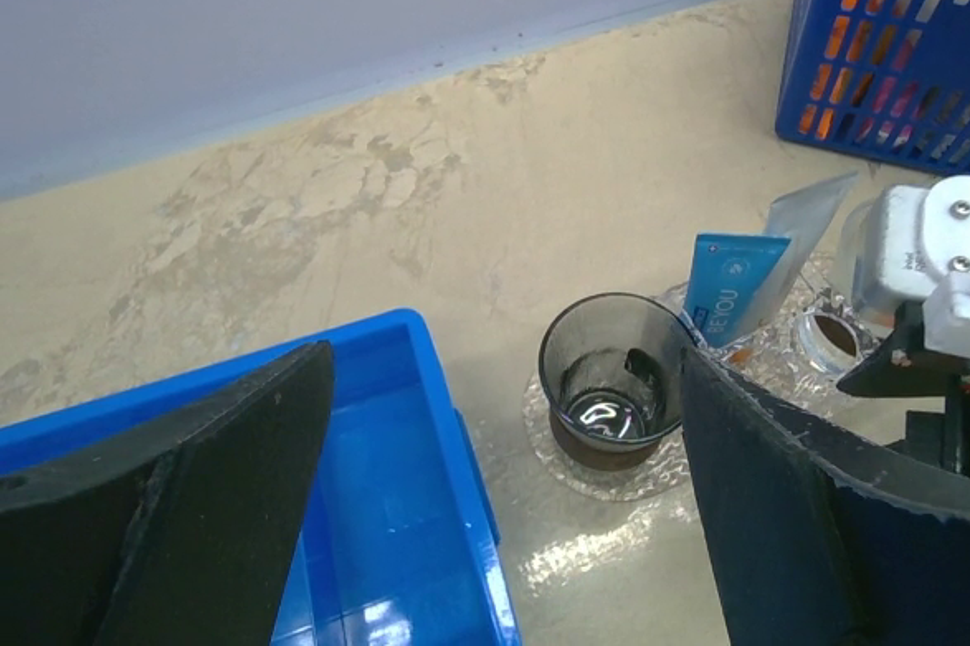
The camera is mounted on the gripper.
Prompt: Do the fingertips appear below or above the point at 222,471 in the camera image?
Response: above

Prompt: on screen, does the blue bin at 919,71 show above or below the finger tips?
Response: above

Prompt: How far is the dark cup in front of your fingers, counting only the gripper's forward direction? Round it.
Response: approx. 13 centimetres

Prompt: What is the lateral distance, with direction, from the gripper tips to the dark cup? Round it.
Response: 5 centimetres right

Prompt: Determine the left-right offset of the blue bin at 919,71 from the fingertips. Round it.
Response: 28 centimetres right

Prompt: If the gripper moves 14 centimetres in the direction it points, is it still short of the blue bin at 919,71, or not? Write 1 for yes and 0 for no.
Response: 1

